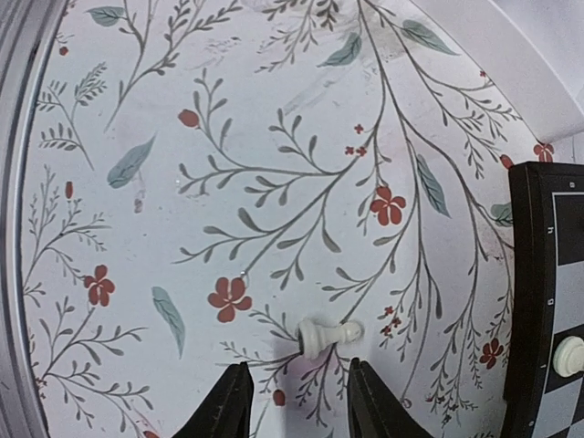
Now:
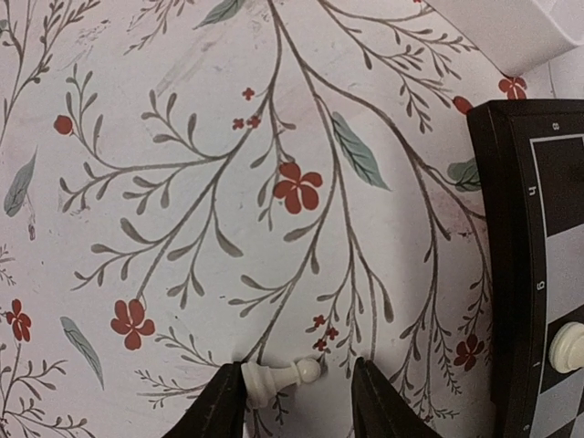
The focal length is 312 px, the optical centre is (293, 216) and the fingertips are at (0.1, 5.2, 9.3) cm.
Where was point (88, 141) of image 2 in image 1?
[215, 138]
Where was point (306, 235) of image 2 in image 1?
[389, 243]
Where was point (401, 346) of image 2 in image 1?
[444, 339]
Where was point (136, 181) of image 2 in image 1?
[258, 179]
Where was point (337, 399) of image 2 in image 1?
[389, 379]
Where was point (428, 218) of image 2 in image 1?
[474, 242]
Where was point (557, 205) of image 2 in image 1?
[567, 243]
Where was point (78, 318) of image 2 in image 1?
[173, 289]
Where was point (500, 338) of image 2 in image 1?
[515, 345]
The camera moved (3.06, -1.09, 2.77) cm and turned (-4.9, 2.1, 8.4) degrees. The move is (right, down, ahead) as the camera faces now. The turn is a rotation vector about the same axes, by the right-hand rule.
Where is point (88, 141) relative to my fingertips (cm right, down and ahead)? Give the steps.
In image 1: (215, 138)
Lens distortion: too large to triangulate
Depth by eye ≈ 9.2 cm
Right of the camera ≈ -7.3 cm
Down from the camera ≈ -2.7 cm
Offset = (right, down, depth) - fingertips = (-7.3, -2.7, 9.2) - (0.1, 5.2, 9.3) = (-7.4, -7.9, -0.1) cm
If I closed now, would that point be between the fingertips? no
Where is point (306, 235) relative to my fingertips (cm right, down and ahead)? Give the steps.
In image 1: (389, 243)
Lens distortion: too large to triangulate
Depth by eye ≈ 9.4 cm
Right of the camera = (x - centre x) · depth / focal length = (306 - 293) · 9.4 / 312 = 0.4 cm
Down from the camera = (y - centre y) · depth / focal length = (235 - 216) · 9.4 / 312 = 0.6 cm
Offset = (right, down, depth) - fingertips = (0.4, 0.6, 9.4) - (0.1, 5.2, 9.3) = (0.3, -4.6, 0.1) cm
If I closed now, would that point be between the fingertips? no
